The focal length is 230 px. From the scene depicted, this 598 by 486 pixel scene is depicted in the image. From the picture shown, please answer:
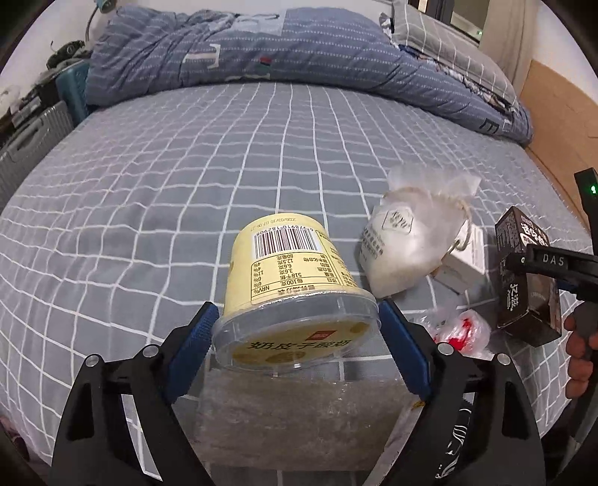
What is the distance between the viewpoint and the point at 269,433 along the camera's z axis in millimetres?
115

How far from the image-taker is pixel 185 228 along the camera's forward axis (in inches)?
8.23

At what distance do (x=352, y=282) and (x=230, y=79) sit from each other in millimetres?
761

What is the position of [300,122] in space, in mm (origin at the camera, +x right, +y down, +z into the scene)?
(7, -240, 402)

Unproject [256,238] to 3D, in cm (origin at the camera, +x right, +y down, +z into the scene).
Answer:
(-2.2, -0.4, 12.3)

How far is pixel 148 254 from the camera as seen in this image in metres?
0.188

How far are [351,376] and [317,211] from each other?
164 mm

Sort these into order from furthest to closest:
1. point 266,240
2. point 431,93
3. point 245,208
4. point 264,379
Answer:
point 431,93, point 245,208, point 264,379, point 266,240

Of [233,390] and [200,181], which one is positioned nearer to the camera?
[233,390]

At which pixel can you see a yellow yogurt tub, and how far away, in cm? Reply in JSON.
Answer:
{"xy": [295, 292], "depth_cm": 8.6}

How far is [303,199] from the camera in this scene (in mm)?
253

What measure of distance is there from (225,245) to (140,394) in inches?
6.39

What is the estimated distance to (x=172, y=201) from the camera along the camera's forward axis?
0.232 metres

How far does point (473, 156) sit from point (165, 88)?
0.972 m

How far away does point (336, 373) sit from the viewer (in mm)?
148

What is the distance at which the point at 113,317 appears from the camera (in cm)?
14.2

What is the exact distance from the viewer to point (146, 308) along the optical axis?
0.154 metres

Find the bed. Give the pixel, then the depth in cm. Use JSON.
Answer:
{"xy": [150, 187], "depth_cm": 24.7}

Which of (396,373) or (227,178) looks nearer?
(396,373)
